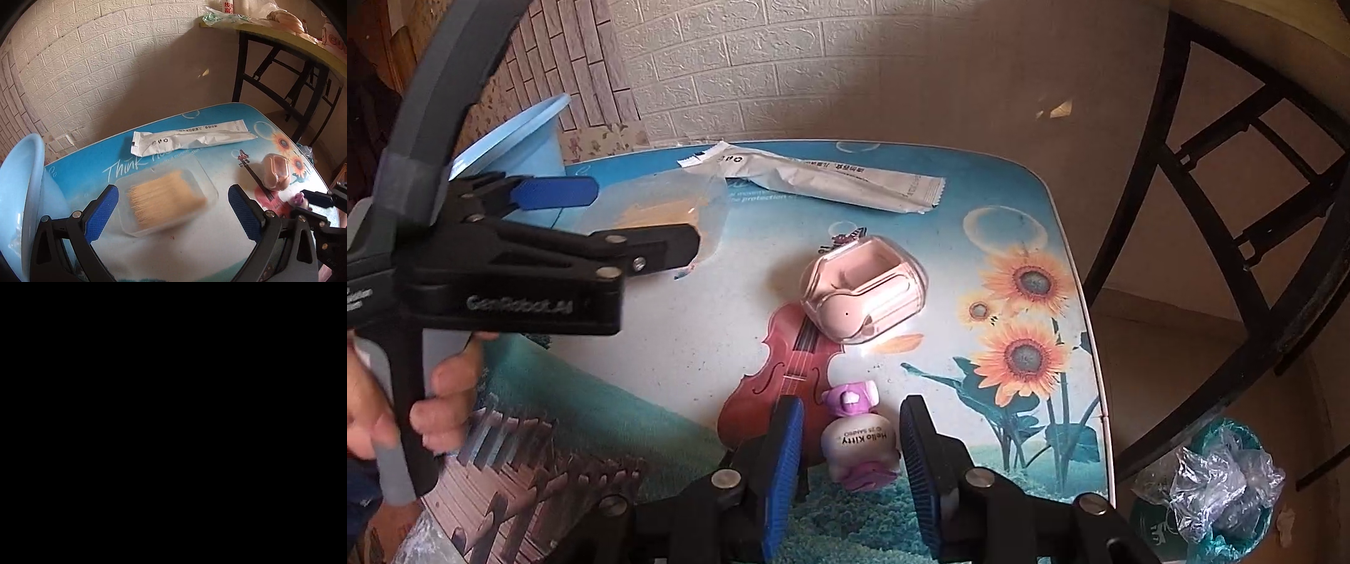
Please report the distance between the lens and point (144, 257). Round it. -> 4 in.
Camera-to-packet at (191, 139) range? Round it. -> 7 in.
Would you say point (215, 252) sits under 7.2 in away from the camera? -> Yes.
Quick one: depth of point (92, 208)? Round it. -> 3 in.
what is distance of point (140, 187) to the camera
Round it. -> 6 in.
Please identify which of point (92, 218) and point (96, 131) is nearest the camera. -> Point (92, 218).
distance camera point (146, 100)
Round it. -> 24 in.
